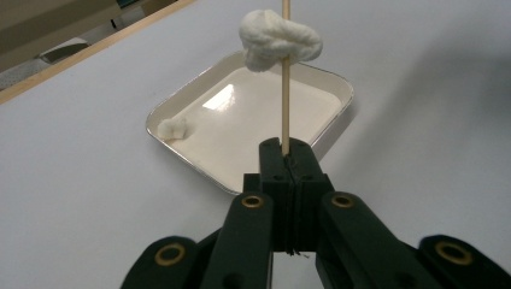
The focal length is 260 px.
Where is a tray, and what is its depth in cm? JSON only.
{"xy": [228, 102], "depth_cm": 26.7}
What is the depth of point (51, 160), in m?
0.25
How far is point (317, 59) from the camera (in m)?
0.30
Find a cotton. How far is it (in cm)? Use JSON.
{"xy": [275, 39], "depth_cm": 9.8}
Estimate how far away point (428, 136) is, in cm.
20.5
